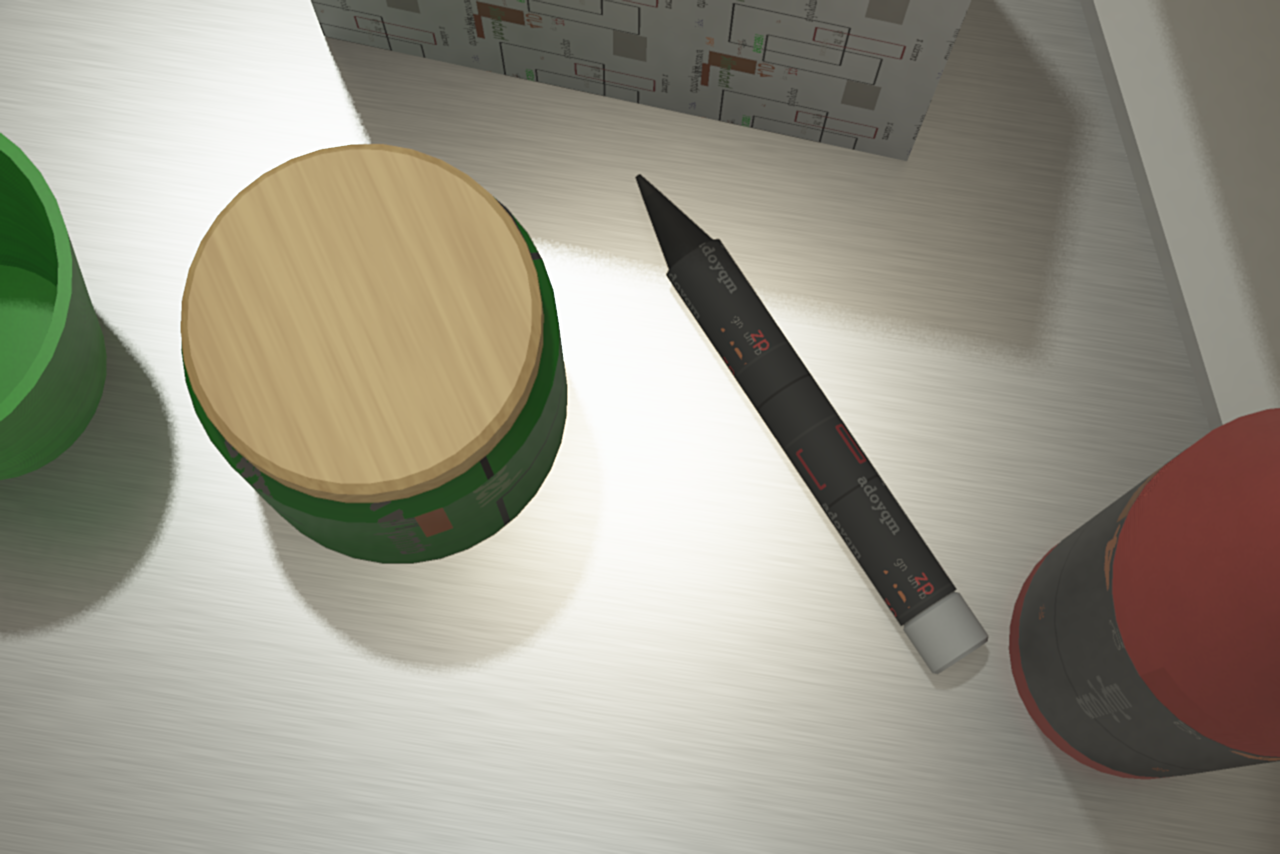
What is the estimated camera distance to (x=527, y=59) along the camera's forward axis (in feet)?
1.865

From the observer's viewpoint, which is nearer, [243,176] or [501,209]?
[501,209]

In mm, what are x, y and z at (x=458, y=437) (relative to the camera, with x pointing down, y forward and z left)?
(2, 470, 38)

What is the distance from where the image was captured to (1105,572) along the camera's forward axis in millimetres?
445

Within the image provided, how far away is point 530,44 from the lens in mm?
557

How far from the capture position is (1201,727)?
427mm

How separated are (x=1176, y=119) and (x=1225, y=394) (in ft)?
0.238

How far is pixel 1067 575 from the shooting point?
48.9cm

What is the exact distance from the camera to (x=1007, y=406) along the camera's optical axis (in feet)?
1.866

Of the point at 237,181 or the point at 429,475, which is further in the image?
the point at 237,181

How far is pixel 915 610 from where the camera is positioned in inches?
21.39

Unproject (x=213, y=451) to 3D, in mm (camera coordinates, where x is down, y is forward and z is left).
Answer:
(6, 566, 108)

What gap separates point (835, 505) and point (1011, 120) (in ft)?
0.381

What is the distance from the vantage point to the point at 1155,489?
421 millimetres

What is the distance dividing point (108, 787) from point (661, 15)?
0.231 metres

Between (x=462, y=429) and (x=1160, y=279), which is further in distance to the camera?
(x=1160, y=279)

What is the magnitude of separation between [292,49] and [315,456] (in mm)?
159
